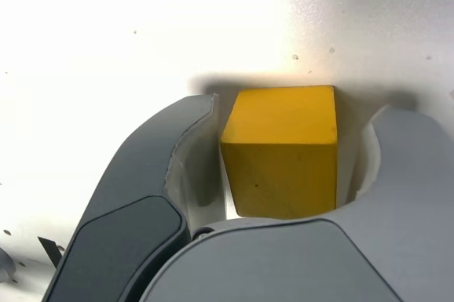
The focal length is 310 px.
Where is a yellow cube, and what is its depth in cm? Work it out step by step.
Location: (285, 154)
Opposite edges: (223, 155), (337, 150)
Apparent size = sqrt((337 - 223)**2 + (155 - 150)**2) = 114 px
True size ~ 3.9 cm
Distance from the camera = focal length * true size / apparent size = 310 * 3.9 / 114 = 10.6 cm
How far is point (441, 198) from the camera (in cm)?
6.2
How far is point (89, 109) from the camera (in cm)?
17.5
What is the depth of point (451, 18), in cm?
10.2
